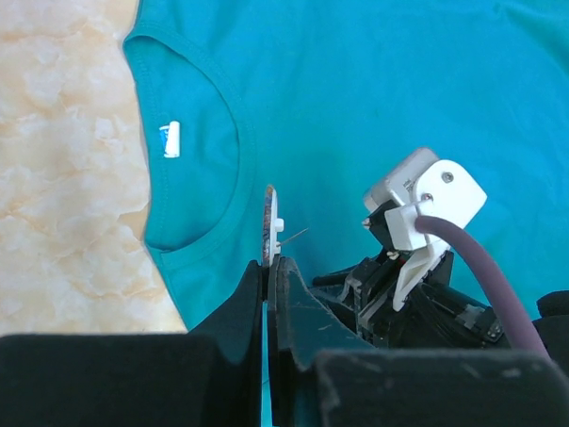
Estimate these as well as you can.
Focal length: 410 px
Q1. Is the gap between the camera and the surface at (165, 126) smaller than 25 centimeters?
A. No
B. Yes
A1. A

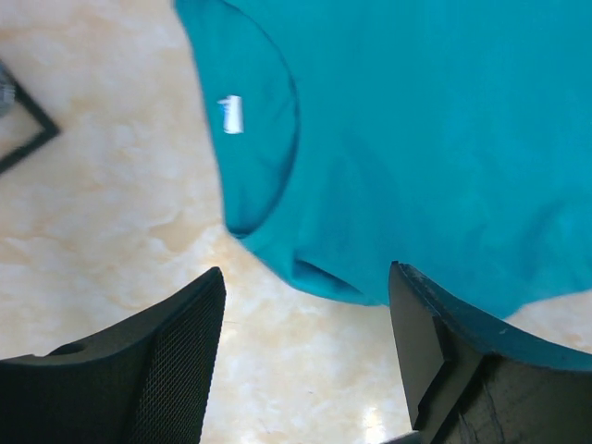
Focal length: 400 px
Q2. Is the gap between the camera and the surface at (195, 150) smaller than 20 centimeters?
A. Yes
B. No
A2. B

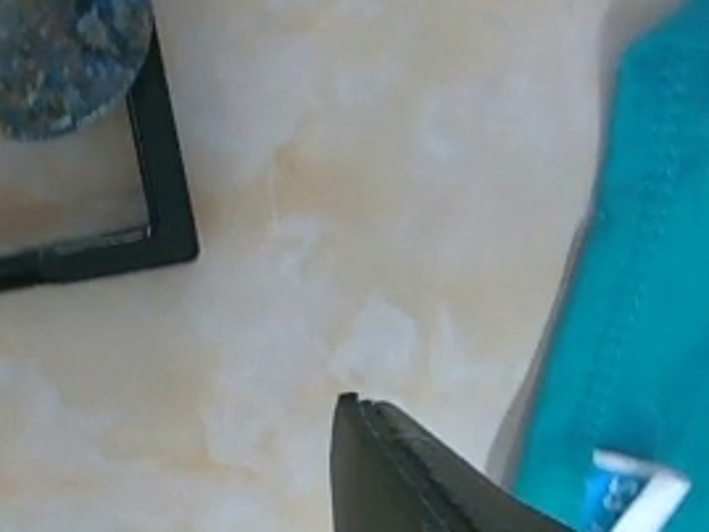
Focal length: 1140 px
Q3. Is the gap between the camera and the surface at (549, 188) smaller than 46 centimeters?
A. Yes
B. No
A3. A

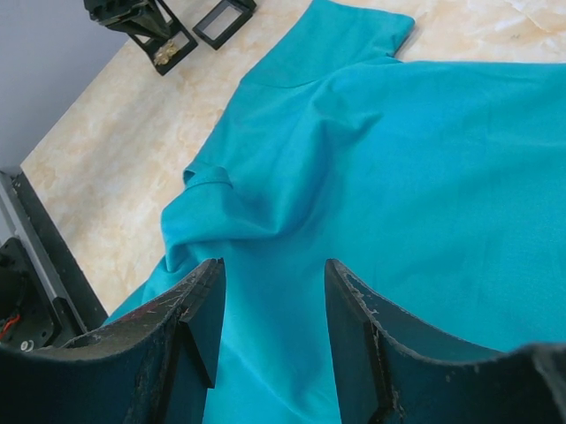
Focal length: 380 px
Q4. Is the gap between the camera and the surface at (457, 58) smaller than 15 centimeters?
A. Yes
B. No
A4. B

